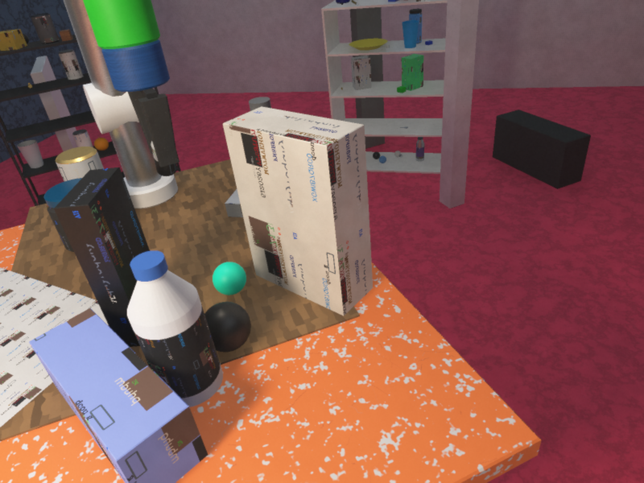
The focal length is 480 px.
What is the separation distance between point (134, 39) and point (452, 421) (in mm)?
508

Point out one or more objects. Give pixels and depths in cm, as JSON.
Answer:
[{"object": "box", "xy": [105, 242], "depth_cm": 49.6}, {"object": "ball", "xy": [228, 325], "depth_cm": 52.1}]

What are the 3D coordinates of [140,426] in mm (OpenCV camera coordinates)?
(-149, 152, 393)

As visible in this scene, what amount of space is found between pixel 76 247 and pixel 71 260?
11.58 inches

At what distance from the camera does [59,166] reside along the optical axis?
78.6 cm

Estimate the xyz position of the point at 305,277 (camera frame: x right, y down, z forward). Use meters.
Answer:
(-0.021, 0.045, 0.595)

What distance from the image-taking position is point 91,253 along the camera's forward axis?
500mm

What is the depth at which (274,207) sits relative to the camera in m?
0.566

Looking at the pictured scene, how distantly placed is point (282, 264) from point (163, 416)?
25.8 cm

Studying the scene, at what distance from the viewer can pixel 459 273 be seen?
1.854m

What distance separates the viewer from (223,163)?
3.324 ft

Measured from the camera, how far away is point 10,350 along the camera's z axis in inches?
23.33

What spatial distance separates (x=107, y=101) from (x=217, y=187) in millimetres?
240

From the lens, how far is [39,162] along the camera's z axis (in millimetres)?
2262

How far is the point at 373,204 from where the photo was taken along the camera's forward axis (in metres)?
2.370

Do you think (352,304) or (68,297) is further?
(68,297)

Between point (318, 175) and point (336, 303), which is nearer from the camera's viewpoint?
point (318, 175)

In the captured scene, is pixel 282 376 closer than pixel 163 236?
Yes
